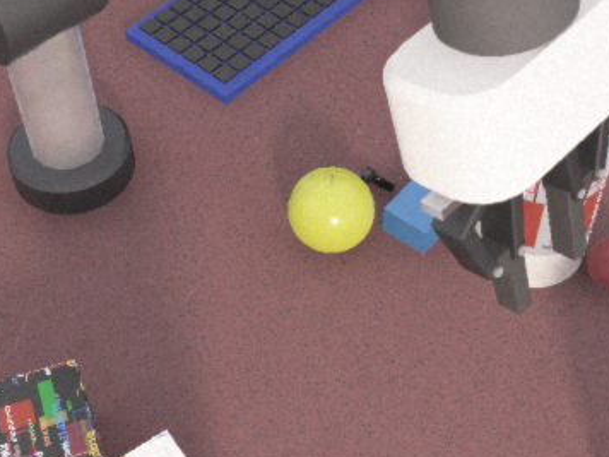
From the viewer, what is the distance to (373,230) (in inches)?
34.31

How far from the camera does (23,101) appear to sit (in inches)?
32.28

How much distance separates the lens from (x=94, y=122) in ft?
2.816

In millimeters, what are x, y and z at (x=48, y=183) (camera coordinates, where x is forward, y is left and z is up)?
(860, 201, 35)

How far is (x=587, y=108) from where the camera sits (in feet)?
1.363

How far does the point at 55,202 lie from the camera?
86.9cm

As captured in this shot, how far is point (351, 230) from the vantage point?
32.29 inches

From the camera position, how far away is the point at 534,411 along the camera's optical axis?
0.768 meters

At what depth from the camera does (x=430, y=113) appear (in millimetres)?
390

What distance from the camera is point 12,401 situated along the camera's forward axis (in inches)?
27.41
